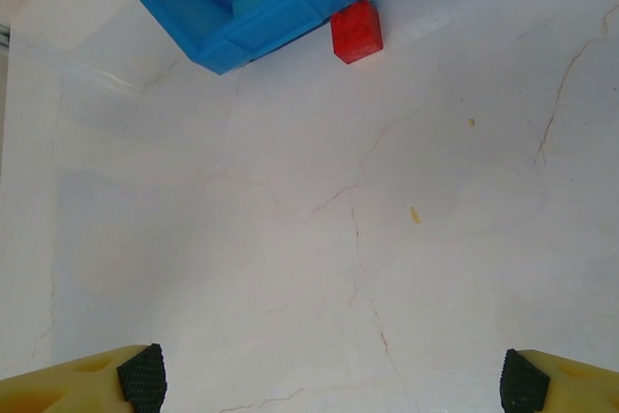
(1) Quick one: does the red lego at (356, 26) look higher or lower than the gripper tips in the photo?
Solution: higher
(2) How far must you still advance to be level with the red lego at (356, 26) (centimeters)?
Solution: 25.4cm
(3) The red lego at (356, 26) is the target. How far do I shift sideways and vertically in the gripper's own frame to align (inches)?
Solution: 0.6in to the right, 2.5in up
